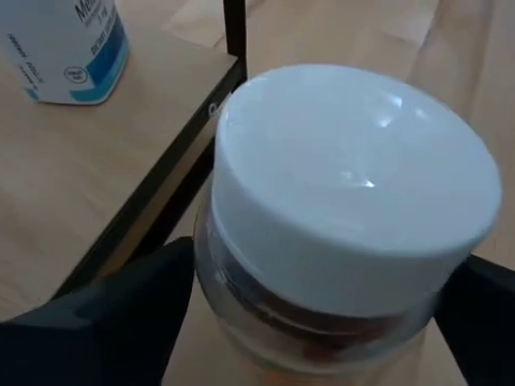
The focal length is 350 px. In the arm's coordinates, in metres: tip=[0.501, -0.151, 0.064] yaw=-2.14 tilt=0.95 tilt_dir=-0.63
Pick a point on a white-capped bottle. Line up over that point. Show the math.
White-capped bottle: at (348, 203)
Spot straight below the gripper: (312, 256)
Offset right in the image ≈ -0.003 m
Offset up in the image ≈ -0.015 m, ignoring height (the point only appears above the landing spot because of the viewpoint)
Image right, in the arm's axes = (cos(yaw), sin(yaw)) = (cos(-2.14), sin(-2.14)) = (-0.539, -0.842)
Image up, in the arm's axes = (-sin(yaw), cos(yaw)) = (0.842, -0.539)
Move = offset right · image right + offset up · image up = -0.003 · (-0.539, -0.842) + (-0.015) · (0.842, -0.539) = (-0.011, 0.011) m
New position = tip + move = (0.501, -0.151) + (-0.011, 0.011) = (0.490, -0.140) m
Length of the move = √((-0.011)² + 0.011²) = 0.016 m
Lined up already (within 0.02 m)? 0.016 < 0.02, so yes
